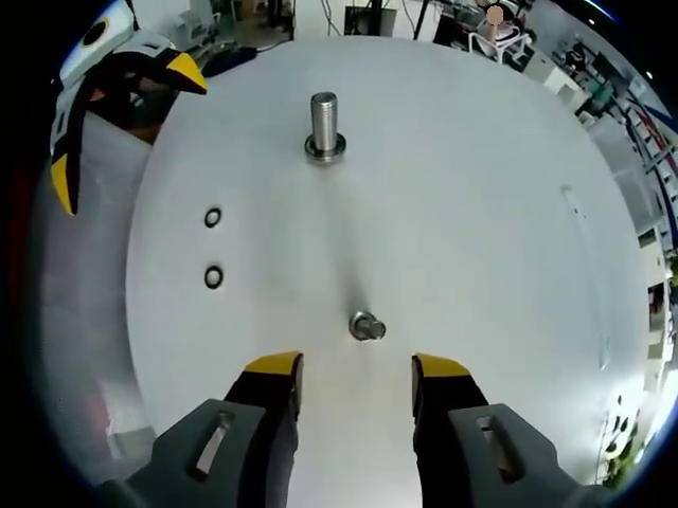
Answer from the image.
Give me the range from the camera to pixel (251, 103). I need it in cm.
21.2 cm
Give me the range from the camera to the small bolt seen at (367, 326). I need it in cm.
14.0 cm
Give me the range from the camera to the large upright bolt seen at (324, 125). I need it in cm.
14.4 cm
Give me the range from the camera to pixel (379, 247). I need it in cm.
16.6 cm
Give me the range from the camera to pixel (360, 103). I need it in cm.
21.4 cm
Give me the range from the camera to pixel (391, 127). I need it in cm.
20.4 cm
